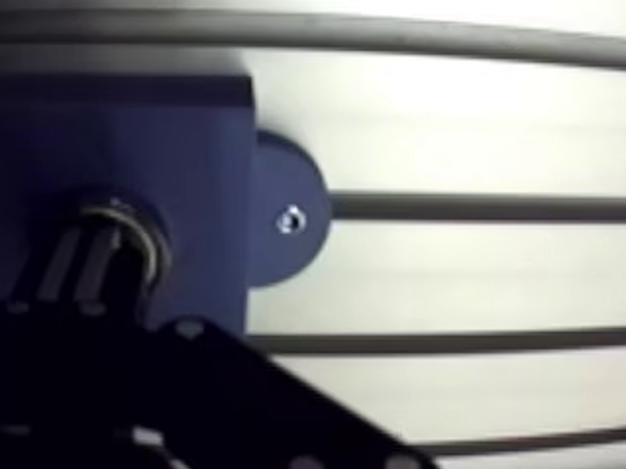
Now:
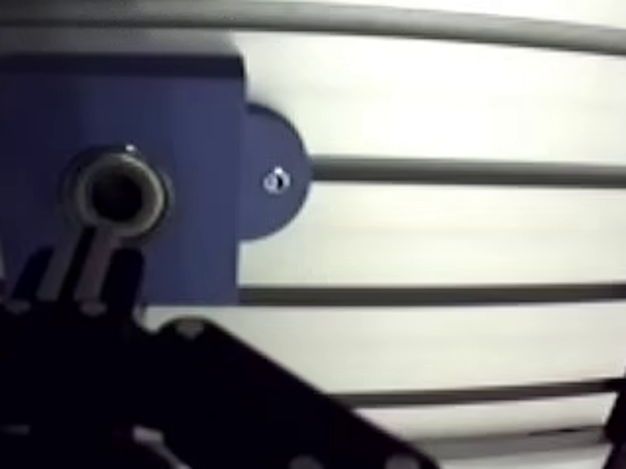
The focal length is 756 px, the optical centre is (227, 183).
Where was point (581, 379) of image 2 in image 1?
[622, 426]
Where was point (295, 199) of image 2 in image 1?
[313, 240]
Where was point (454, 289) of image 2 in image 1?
[488, 333]
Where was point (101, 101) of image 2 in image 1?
[86, 132]
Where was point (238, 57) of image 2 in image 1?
[246, 78]
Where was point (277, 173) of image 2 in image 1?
[292, 212]
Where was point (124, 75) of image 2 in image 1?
[113, 102]
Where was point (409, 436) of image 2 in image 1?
out of view
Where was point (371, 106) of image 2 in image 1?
[401, 135]
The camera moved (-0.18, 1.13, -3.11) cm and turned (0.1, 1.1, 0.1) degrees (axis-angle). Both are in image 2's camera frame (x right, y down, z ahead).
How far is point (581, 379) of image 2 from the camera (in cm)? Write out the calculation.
In image 1: (622, 426)
Lens distortion: too large to triangulate
Depth by eye ≈ 29.0 cm
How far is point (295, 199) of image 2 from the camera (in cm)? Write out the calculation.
In image 1: (313, 240)
Lens distortion: small
Corrected for the turn = (313, 240) rotated by (-0.1, -1.1, -0.1) degrees = (298, 241)
Parallax in y = 241 - 199 = 42 px
Pixels from centre = 241 - 183 = 58 px
Depth = (focal length × move down - pixels from centre × move ahead) / parallax = (756 × 1.13 - 58 × (-3.11)) / 42 = (854.28 - (-180.38)) / 42 = 1034.66 / 42 = 24.6 cm
